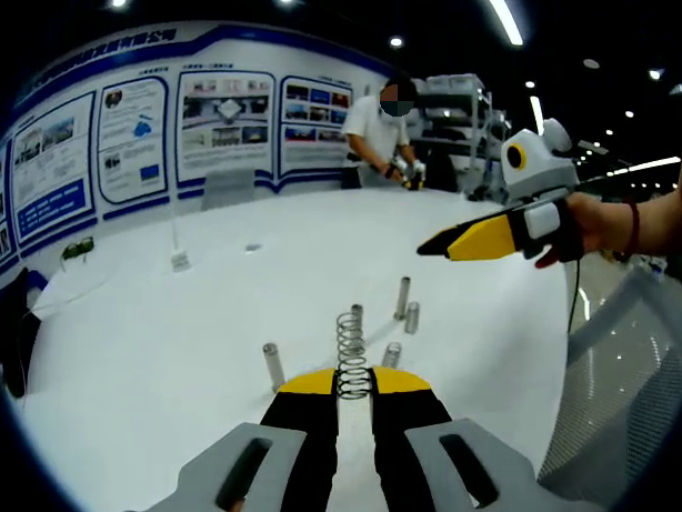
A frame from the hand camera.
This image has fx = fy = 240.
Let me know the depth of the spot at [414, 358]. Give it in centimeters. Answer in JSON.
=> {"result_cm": 22.9}
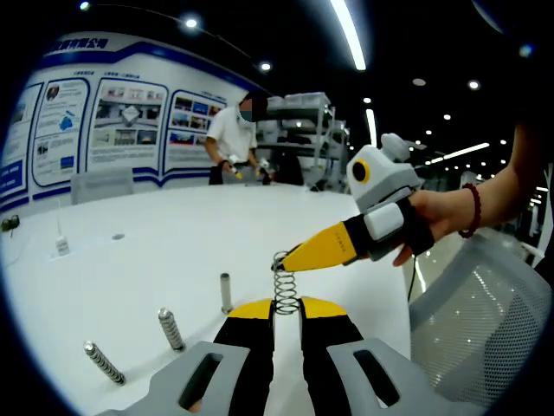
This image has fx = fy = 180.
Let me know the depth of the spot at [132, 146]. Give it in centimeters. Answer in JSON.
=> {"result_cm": 143.9}
